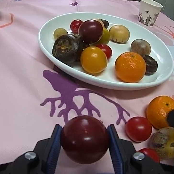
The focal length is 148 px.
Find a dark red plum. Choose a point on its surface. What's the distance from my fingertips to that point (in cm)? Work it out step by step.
Where the fingertips would meet: pixel (83, 128), depth ~ 13.1 cm
Dark red plum: pixel (84, 139), depth ~ 9.8 cm
Ahead = object depth - fingertip depth = 9.8 - 13.1 = -3.3 cm
Right of the fingertips ~ 0.1 cm
Down from the fingertips ~ -0.1 cm
Straight-line distance = sqrt(ahead**2 + right**2 + down**2) = sqrt((-3.3)**2 + 0.1**2 + (-0.1)**2) = 3.3 cm
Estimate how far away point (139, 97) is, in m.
0.206
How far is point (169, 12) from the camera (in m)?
1.050
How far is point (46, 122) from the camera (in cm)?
16.4
